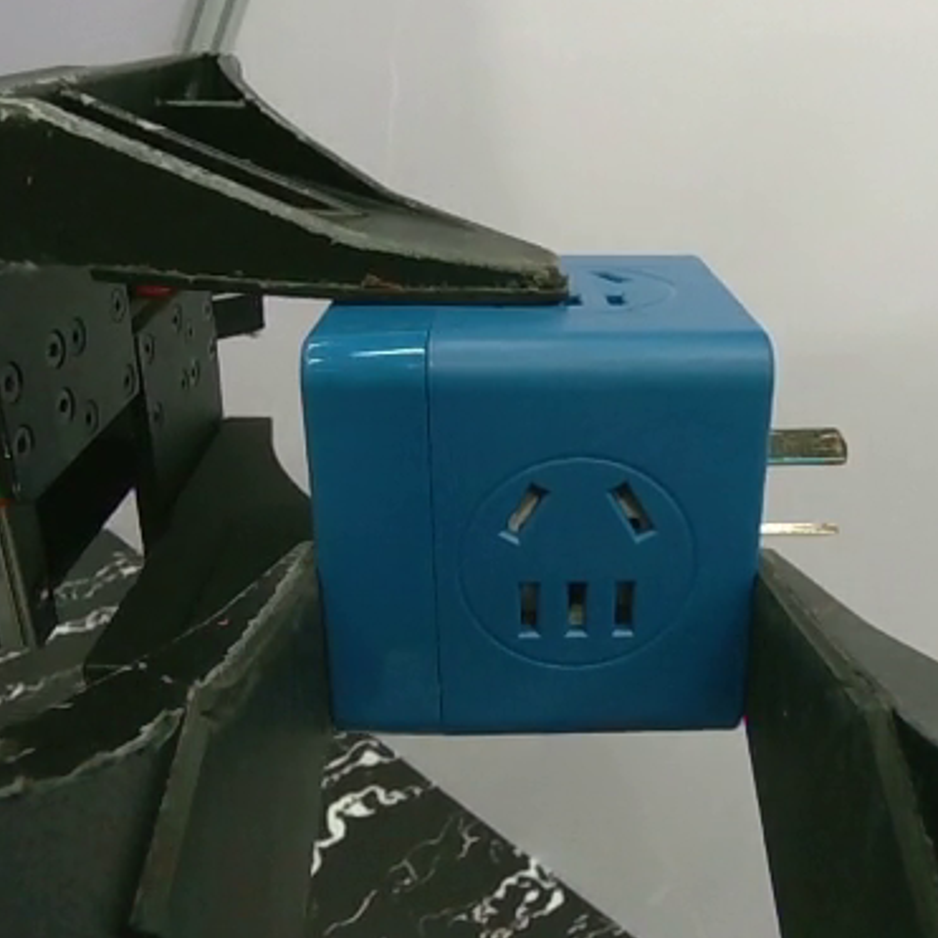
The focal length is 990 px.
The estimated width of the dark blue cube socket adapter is 5.7 cm.
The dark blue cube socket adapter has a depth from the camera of 12.5 cm.
